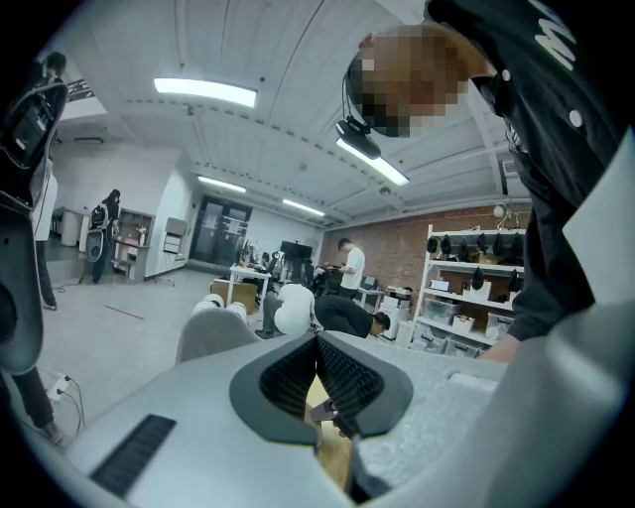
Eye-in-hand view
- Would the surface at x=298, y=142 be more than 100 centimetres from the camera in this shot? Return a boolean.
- true
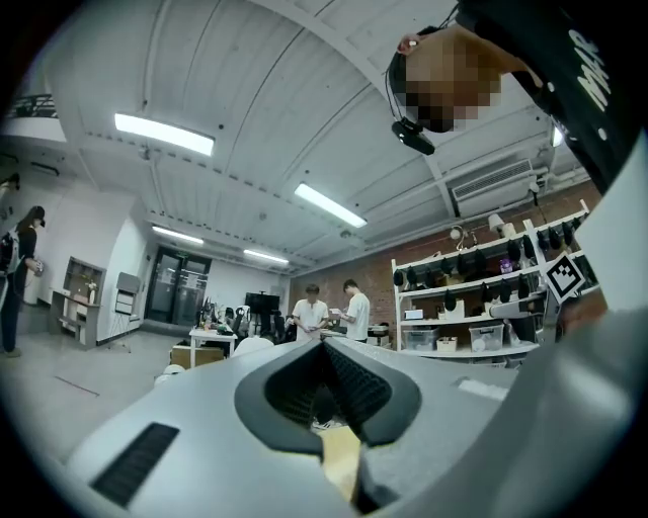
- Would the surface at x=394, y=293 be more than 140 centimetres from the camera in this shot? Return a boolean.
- true
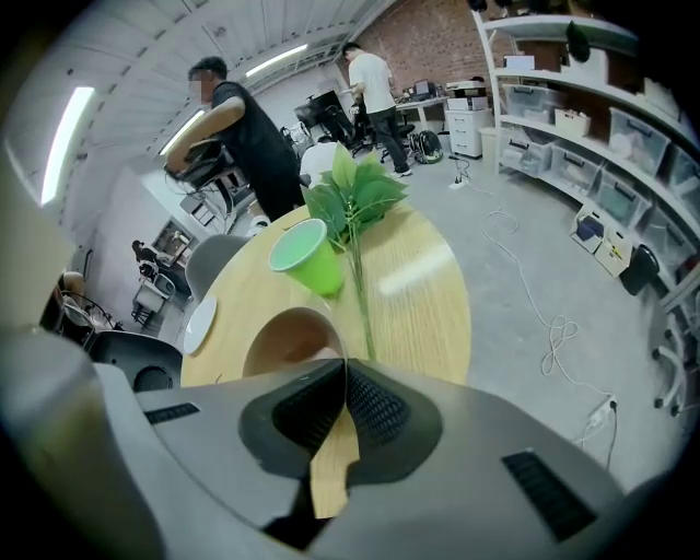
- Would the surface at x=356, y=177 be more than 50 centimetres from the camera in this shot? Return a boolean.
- false
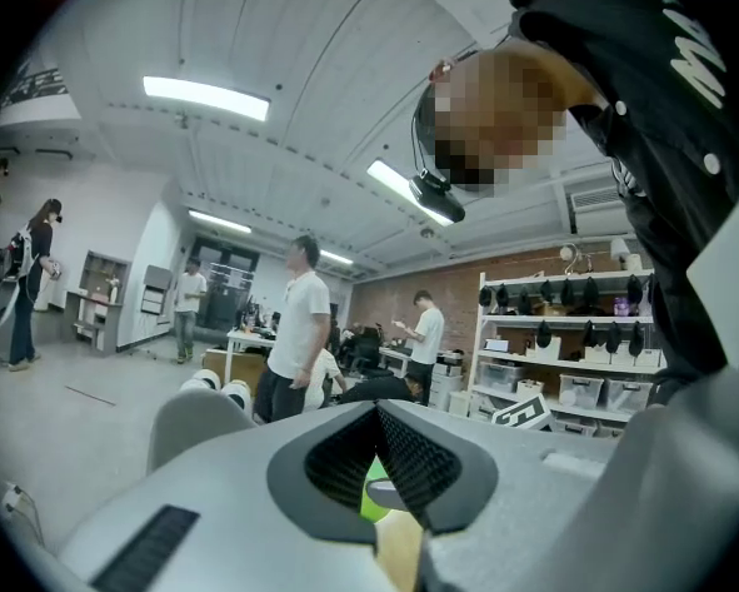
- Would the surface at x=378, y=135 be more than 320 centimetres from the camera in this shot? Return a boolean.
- false
